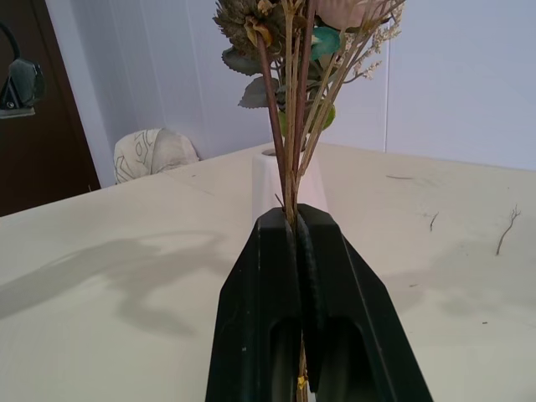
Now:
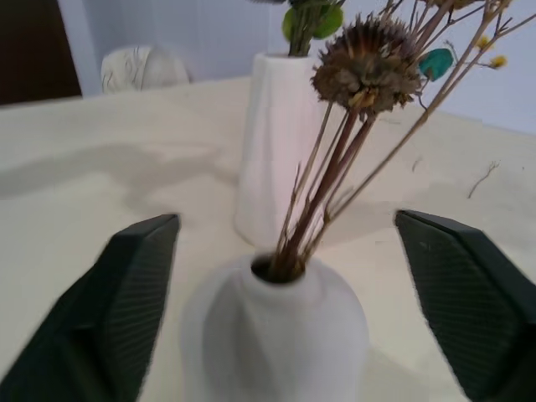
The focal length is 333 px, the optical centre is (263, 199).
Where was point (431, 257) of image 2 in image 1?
on the gripper
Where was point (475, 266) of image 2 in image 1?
on the gripper
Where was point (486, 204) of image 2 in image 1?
[517, 260]
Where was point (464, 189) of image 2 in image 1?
[489, 245]
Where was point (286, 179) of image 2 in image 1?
hidden
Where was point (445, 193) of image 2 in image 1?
[470, 252]
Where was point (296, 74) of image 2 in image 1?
hidden
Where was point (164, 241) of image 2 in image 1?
on the gripper
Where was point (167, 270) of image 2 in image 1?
on the gripper
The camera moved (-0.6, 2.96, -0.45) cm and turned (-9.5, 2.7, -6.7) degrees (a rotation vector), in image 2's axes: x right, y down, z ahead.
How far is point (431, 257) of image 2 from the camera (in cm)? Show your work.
Same point in image 1: it moves with the camera, so can't triangulate
Estimated depth ≈ 8.4 cm
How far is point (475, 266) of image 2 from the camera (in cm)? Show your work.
Same point in image 1: it moves with the camera, so can't triangulate
Estimated depth ≈ 6.7 cm
